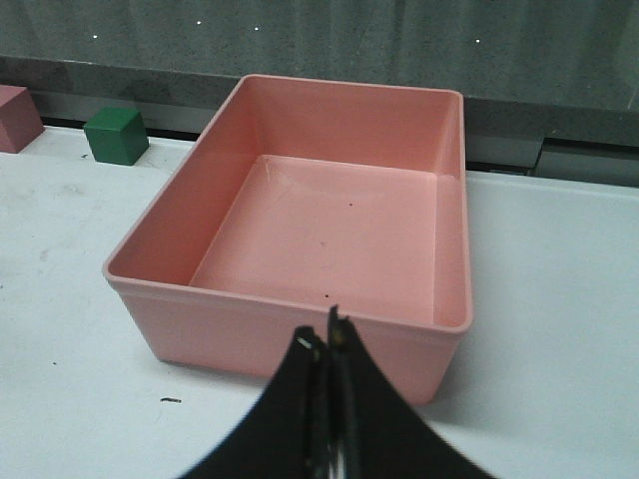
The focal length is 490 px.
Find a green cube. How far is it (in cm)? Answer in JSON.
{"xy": [116, 134], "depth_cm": 56.6}
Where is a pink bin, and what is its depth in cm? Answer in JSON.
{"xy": [316, 197], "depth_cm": 54.0}
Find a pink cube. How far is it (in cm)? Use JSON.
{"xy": [21, 124], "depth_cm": 61.4}
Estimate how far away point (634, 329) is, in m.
0.41
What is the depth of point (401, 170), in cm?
57.5
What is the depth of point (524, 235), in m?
0.50
